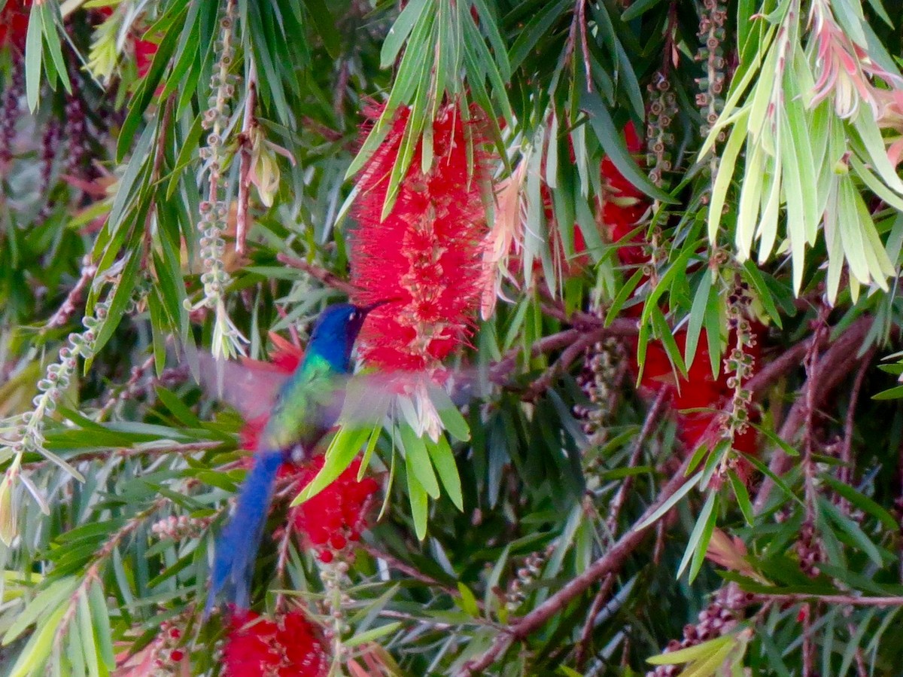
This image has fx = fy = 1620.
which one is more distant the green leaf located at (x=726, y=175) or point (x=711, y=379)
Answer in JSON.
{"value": "point (x=711, y=379)"}
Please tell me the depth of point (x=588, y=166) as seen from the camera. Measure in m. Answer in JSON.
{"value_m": 0.909}
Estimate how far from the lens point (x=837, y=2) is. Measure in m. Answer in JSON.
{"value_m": 0.702}
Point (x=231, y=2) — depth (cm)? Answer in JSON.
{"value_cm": 83.9}
